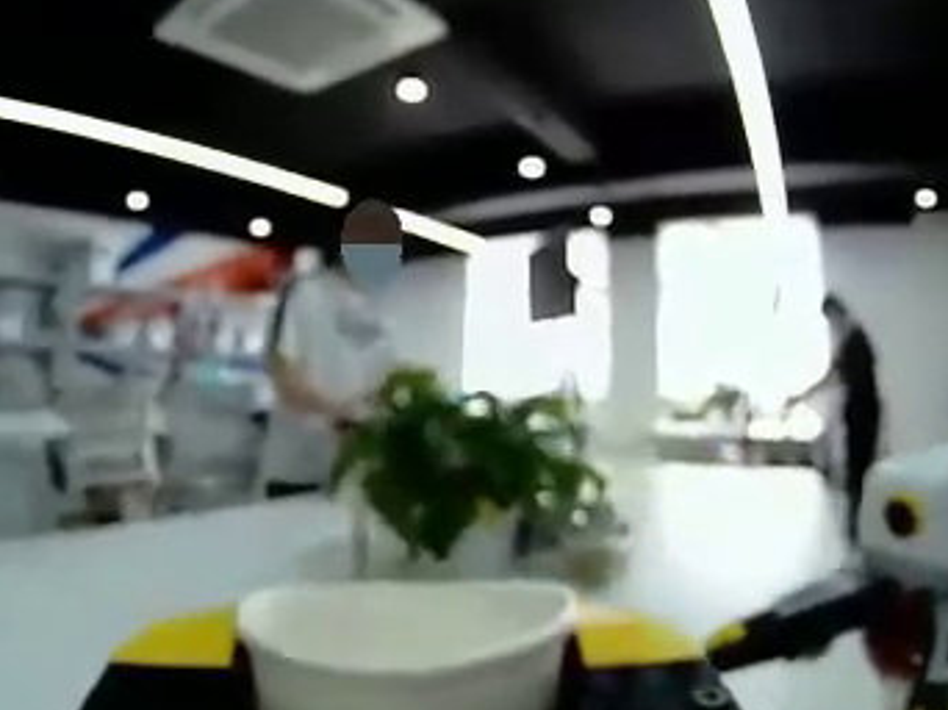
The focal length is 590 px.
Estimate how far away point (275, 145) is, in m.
4.316
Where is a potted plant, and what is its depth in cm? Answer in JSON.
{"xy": [450, 470], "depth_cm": 74.6}
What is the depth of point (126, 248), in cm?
514.5
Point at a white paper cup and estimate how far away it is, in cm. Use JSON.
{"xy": [406, 694], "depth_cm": 7.4}
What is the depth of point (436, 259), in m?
6.239
